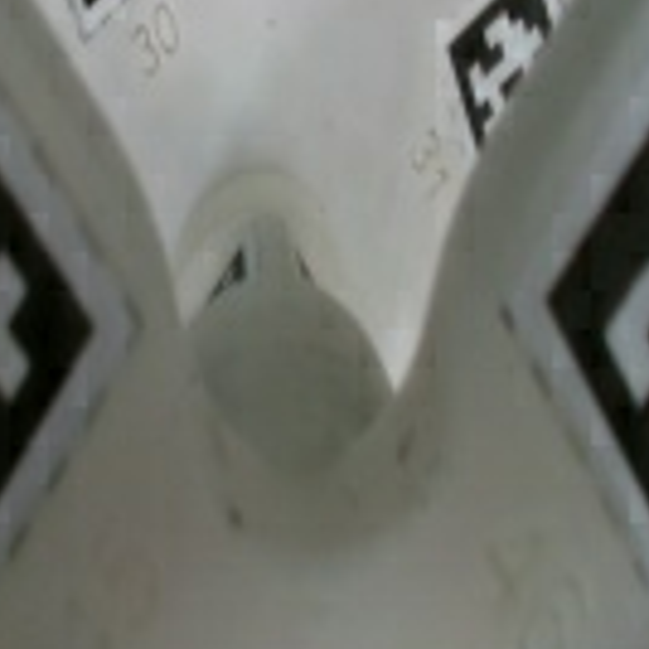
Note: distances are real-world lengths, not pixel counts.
<question>Between the point at (389,2) and the point at (360,26), how far is it?</question>
<answer>Best guess: 0.007 m.</answer>
<question>Going by depth from the camera, is the point at (55,176) the nearer one relative to the point at (409,75)?</question>
<answer>yes</answer>
<question>For this image, determine the depth of the point at (113,627).</question>
<answer>About 0.062 m.</answer>
